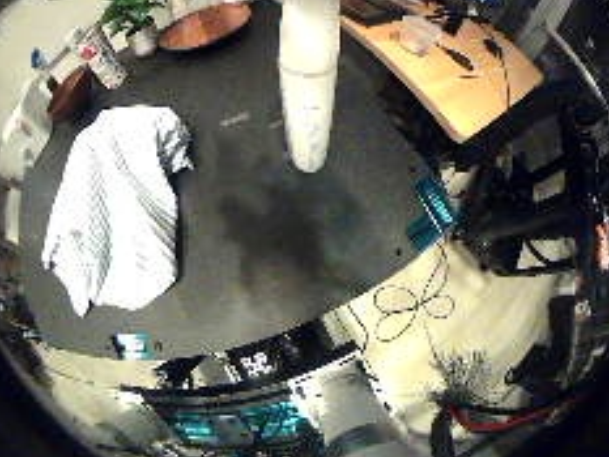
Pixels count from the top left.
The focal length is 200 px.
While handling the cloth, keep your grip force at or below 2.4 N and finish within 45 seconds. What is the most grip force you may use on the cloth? You may use at most 2.4 N of grip force.
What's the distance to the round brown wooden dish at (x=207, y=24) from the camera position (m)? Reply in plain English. In camera coordinates, the round brown wooden dish at (x=207, y=24) has a depth of 0.294m.
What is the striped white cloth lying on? The striped white cloth is lying on the dark grey table.
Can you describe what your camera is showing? A wide, distorted view shows a dark table with a crumpled white cloth, a green potted plant and brown dishes, with a pale cylindrical arm-like part reaching in from the top, a wooden desk to the right, and cables and equipment around the edges.
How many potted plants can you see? You can see one potted plant.
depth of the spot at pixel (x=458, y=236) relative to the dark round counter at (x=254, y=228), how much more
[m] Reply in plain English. Measured from the camera, the spot at pixel (x=458, y=236) sits behind the dark round counter at (x=254, y=228) by 0.680m.
